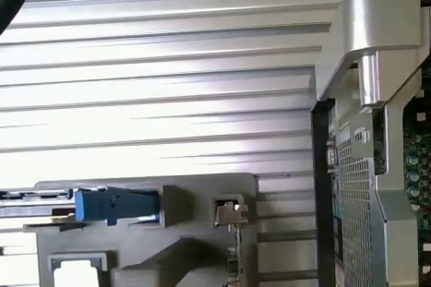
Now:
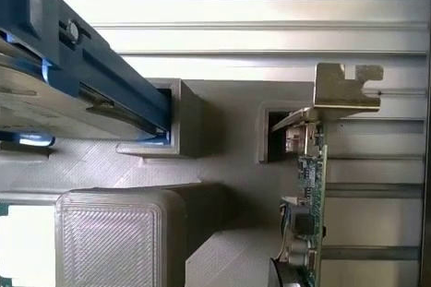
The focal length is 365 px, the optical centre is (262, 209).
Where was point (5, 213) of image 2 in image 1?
[59, 266]
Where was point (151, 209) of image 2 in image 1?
[152, 277]
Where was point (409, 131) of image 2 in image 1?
[309, 197]
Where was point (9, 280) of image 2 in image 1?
out of view
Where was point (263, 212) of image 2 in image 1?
[220, 255]
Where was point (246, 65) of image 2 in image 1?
[204, 163]
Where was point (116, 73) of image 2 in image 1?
[130, 204]
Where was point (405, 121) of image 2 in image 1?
[306, 191]
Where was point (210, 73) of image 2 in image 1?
[182, 169]
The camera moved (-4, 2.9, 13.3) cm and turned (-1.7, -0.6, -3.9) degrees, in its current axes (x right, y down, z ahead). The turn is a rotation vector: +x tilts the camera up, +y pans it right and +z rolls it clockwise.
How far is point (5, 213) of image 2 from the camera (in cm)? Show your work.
Same point in image 1: (59, 266)
Lens distortion: small
With the camera's turn undone = (59, 266) rotated by (1.7, 0.6, 3.9) degrees = (62, 241)
Disparity in x = 62 - 5 = 57 px
Pixels from centre = 62 - 262 = -200 px
Depth = (focal length * move right - pixels from centre * move ahead) / disparity = (365 * (-4) - (-200) * 13.3) / 57 = (-1460 - (-2660)) / 57 = 1200 / 57 = 21.1 cm
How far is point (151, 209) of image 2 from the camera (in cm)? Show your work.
Same point in image 1: (152, 277)
Lens distortion: small
With the camera's turn undone = (152, 277) rotated by (1.7, 0.6, 3.9) degrees = (153, 258)
Disparity in y = 258 - 209 = 49 px
Pixels from centre = 258 - 209 = 49 px
Depth = (focal length * move down - pixels from centre * move ahead) / disparity = (365 * 2.9 - 49 * 13.3) / 49 = (1058.5 - 651.7) / 49 = 406.8 / 49 = 8.3 cm
